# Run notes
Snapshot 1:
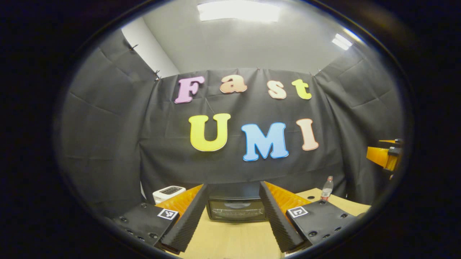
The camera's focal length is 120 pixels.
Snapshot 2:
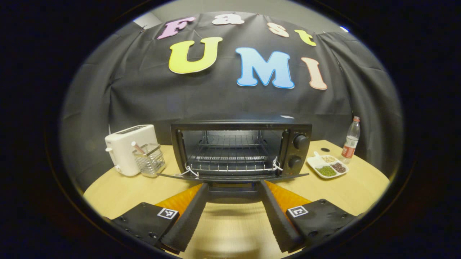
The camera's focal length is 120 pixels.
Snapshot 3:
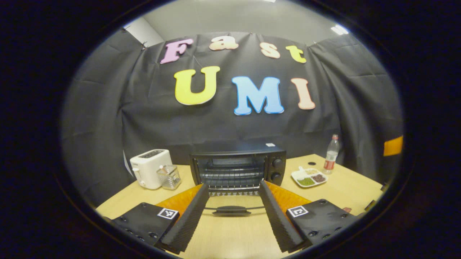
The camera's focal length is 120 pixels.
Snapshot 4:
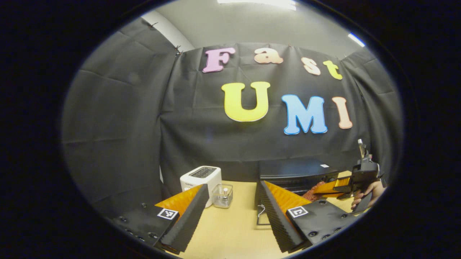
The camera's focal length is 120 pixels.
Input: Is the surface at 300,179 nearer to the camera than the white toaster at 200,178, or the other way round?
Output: The surface at 300,179.
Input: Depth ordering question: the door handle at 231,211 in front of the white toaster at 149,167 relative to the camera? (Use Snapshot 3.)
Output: Yes.
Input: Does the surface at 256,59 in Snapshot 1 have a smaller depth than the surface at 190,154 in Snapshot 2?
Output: No.
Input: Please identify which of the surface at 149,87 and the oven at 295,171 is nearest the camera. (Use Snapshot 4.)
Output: The oven at 295,171.
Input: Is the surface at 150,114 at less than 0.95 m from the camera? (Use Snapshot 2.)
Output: Yes.
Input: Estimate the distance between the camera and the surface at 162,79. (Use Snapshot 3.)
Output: Approximately 0.716 m.
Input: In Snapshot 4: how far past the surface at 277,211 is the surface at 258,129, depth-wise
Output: Approximately 0.675 m.
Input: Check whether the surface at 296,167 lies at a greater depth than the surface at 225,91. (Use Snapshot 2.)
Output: No.
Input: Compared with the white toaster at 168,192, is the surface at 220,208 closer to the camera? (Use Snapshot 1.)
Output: Yes.
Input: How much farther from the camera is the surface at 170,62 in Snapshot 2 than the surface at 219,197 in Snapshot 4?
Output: 0.097 m.
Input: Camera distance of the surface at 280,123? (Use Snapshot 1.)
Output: Approximately 0.928 m.
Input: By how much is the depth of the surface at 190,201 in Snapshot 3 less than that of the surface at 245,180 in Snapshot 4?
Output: 0.645 m.
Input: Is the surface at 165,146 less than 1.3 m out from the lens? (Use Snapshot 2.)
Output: Yes.
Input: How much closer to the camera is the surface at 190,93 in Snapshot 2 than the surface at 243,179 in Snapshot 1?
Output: 0.232 m.
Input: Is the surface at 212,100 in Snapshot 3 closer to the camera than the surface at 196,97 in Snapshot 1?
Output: Yes.
